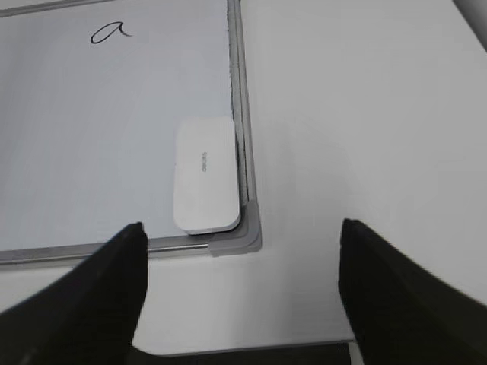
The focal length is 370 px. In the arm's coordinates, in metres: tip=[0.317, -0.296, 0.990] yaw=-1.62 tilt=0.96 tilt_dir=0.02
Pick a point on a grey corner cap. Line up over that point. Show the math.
Grey corner cap: pixel (243, 236)
Spot straight below the gripper: (266, 334)
Offset right in the picture ≈ -0.016 m
Offset up in the picture ≈ 0.081 m
Picture right, in the arm's axes = (cos(yaw), sin(yaw)) = (cos(-1.62), sin(-1.62)) = (-0.049, -0.999)
Picture up, in the arm's axes = (-sin(yaw), cos(yaw)) = (0.999, -0.049)
Move = offset right · picture right + offset up · picture up = -0.016 · (-0.049, -0.999) + 0.081 · (0.999, -0.049) = (0.082, 0.012) m
Goal = tip + move = (0.317, -0.296) + (0.082, 0.012) = (0.399, -0.284) m
Length of the move = √(0.082² + 0.012²) = 0.083 m
Already lined up (within 0.02 m)? 0.083 ≥ 0.02, so no
